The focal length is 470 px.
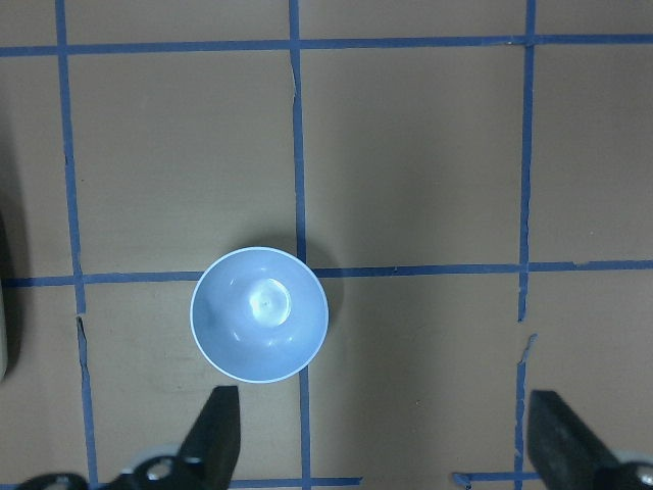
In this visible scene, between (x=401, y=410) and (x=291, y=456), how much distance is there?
137mm

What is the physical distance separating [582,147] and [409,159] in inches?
7.25

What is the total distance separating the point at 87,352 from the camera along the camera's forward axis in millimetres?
529

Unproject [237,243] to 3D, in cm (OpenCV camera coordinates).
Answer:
(-10.1, -0.4, 51.8)

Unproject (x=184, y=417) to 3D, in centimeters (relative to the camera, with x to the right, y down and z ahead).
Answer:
(-16.5, 19.3, 53.8)

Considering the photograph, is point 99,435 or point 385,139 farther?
point 99,435

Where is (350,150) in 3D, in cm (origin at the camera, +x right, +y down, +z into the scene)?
(2.3, -10.3, 50.6)

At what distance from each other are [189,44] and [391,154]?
241mm

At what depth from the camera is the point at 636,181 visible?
19.98 inches

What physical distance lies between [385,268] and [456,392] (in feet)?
0.532

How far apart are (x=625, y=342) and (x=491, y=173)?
243 millimetres

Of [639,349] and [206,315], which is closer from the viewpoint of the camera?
[206,315]

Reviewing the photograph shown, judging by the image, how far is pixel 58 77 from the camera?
1.635 feet

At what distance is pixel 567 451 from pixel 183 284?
18.15 inches

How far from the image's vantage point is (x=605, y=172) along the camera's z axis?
507 millimetres

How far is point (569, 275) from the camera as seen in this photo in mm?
517

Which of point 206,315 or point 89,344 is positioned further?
point 89,344

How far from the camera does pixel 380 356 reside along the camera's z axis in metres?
0.529

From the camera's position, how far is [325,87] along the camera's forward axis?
1.637 feet

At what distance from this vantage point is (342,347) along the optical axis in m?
0.530

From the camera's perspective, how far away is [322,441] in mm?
540
